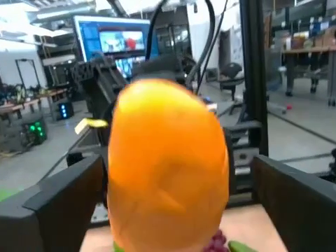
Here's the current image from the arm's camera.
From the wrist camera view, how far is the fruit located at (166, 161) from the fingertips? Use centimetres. approximately 2.0 cm
